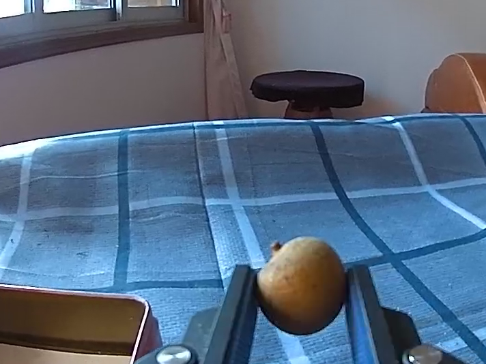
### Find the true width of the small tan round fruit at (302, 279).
0.9 inches

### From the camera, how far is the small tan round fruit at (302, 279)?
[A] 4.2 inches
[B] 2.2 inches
A

